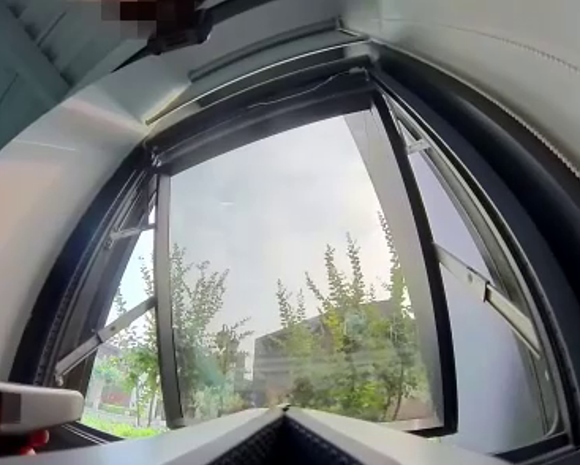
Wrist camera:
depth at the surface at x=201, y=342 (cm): 54
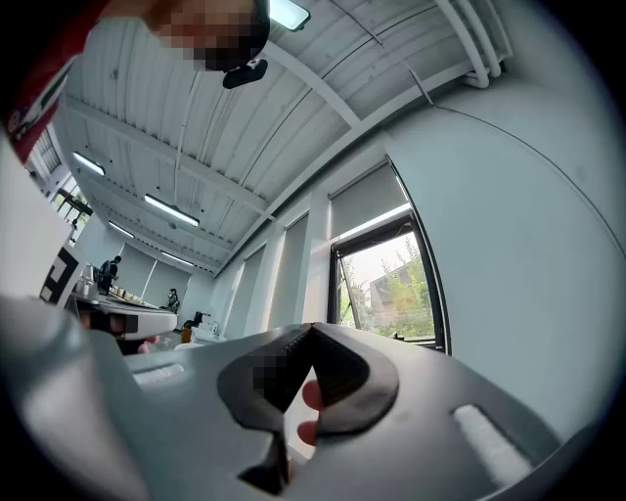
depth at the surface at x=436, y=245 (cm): 48
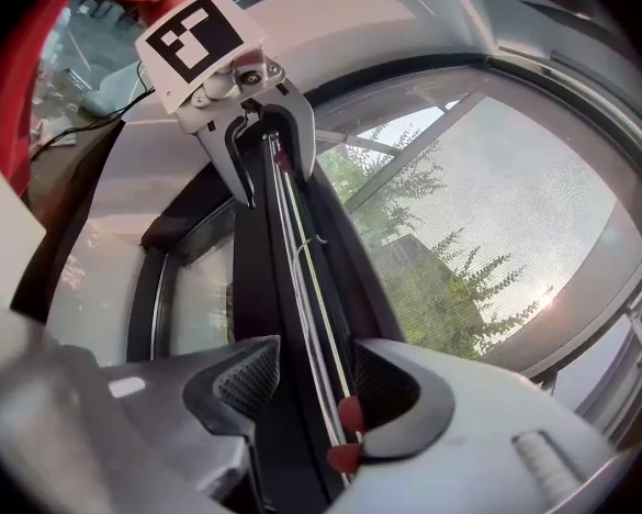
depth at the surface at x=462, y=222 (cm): 34
